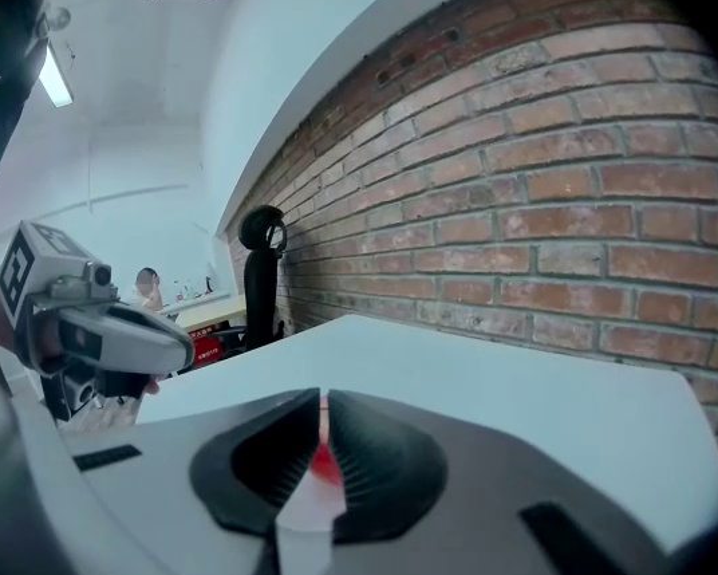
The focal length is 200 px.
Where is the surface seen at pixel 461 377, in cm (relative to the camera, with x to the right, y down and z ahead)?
(16.7, 14.1, 29.7)

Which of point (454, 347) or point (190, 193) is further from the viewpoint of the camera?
point (190, 193)

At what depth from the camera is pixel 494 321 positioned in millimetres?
360

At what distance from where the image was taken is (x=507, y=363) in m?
0.30

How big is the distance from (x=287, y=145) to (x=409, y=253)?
2.327ft

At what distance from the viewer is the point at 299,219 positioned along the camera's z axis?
0.79 m

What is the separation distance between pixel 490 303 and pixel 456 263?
0.337 ft

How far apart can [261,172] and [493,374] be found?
45.21 inches

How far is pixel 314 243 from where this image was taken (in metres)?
0.74

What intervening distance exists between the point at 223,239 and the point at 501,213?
236.8 centimetres

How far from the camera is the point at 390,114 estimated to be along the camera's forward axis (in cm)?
40.1

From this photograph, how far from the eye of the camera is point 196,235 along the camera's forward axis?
1.76m

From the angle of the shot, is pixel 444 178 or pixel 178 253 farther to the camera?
pixel 178 253

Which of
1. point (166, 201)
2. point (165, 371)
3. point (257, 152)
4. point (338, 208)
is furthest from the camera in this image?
point (166, 201)

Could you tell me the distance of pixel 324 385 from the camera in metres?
0.32

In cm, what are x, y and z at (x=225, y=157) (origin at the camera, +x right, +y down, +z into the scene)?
(-78.4, -80.7, 95.5)

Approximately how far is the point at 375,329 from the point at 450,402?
288mm

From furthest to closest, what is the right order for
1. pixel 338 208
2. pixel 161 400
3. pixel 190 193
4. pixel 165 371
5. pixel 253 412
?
pixel 190 193
pixel 338 208
pixel 161 400
pixel 165 371
pixel 253 412

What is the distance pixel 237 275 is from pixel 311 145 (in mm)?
1695

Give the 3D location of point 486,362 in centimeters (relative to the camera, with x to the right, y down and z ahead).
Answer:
(22.5, 12.7, 31.8)

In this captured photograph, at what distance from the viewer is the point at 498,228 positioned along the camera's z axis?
324mm

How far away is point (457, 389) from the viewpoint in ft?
0.90
